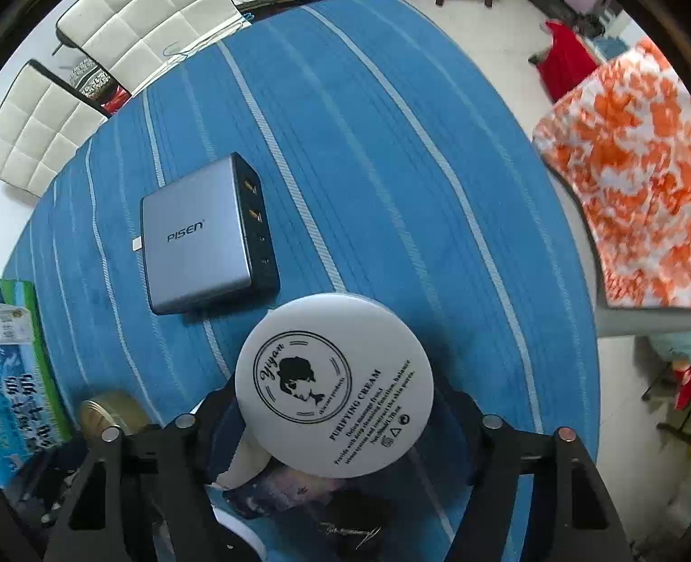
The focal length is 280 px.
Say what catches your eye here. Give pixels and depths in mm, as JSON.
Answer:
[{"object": "charger", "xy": [207, 243], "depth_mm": 95}, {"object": "cream jar", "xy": [334, 386], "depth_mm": 81}]

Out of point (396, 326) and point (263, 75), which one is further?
point (263, 75)

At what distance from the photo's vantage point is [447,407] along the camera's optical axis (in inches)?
3.16

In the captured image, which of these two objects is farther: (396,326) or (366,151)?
(366,151)

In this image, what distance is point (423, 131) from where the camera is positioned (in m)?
0.117

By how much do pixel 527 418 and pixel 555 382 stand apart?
2.4cm

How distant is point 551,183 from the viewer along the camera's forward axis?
0.366ft

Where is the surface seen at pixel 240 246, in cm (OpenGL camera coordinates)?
(-3.7, 1.2, -9.4)

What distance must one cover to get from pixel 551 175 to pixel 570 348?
92mm

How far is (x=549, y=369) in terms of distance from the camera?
0.353 ft

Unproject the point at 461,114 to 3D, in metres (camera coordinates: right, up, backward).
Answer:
(0.060, 0.085, -0.115)

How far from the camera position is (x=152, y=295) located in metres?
0.097

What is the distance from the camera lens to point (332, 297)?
0.273 ft

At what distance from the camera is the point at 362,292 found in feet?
0.383

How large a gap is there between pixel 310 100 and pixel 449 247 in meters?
0.101

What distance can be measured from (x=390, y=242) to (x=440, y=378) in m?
0.059

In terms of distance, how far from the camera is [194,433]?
0.213ft
